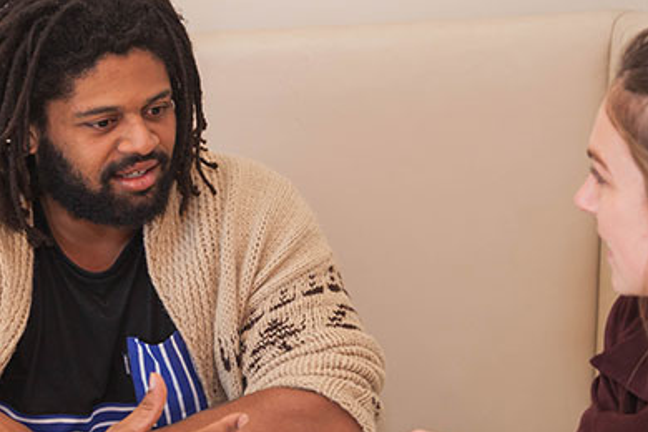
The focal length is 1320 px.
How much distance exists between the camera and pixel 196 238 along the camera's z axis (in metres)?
1.55

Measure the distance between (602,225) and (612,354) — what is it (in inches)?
6.8

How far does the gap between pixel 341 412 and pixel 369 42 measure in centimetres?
64

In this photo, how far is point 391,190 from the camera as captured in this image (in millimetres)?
1898

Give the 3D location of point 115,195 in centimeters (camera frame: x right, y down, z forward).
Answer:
(-24, -2, 149)

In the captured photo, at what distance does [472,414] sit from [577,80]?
20.4 inches

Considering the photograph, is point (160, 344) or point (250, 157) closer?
point (160, 344)

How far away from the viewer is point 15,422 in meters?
1.39

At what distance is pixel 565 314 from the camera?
6.57 feet

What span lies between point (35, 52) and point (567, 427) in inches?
40.2

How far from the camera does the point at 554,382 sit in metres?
2.02

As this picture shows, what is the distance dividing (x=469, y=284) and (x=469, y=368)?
0.13 meters

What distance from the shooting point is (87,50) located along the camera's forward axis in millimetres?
1487

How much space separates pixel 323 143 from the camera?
1862 millimetres

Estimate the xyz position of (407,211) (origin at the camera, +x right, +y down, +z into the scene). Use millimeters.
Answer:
(120, -6, 1910)

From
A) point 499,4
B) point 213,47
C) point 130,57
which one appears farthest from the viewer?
point 499,4

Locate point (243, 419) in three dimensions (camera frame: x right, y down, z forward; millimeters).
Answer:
(-75, 191, 1234)

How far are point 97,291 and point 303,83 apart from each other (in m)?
0.46

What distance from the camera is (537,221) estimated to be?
1960 millimetres

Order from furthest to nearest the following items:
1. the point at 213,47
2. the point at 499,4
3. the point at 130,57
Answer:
1. the point at 499,4
2. the point at 213,47
3. the point at 130,57

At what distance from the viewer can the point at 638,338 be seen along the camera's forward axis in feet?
3.87

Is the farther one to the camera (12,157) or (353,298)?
(353,298)
